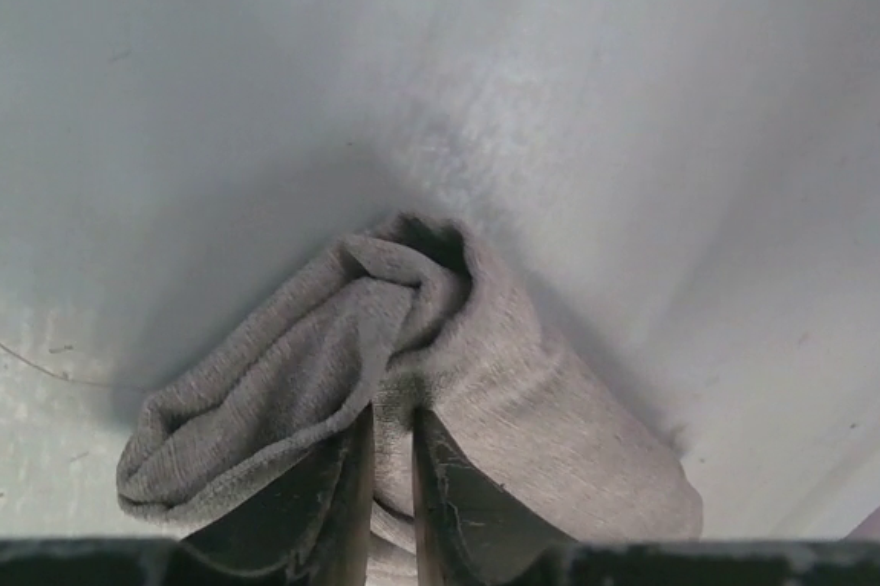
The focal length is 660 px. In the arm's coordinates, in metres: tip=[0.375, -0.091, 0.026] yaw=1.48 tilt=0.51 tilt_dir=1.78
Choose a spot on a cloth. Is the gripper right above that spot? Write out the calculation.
Cloth: pixel (400, 329)
Where the gripper would land: (385, 422)
Offset right in the picture ≈ 0.003 m
Offset up in the picture ≈ 0.028 m
Picture right, in the arm's axes = (cos(yaw), sin(yaw)) = (cos(1.48), sin(1.48)) = (0.091, 0.996)
Picture up, in the arm's axes = (-sin(yaw), cos(yaw)) = (-0.996, 0.091)
Move = offset right · picture right + offset up · picture up = 0.003 · (0.091, 0.996) + 0.028 · (-0.996, 0.091) = (-0.028, 0.006) m
Goal = tip + move = (0.375, -0.091) + (-0.028, 0.006) = (0.347, -0.085) m
Length of the move = √((-0.028)² + 0.006²) = 0.029 m
Lined up (within 0.02 m)? 0.029 ≥ 0.02, so no
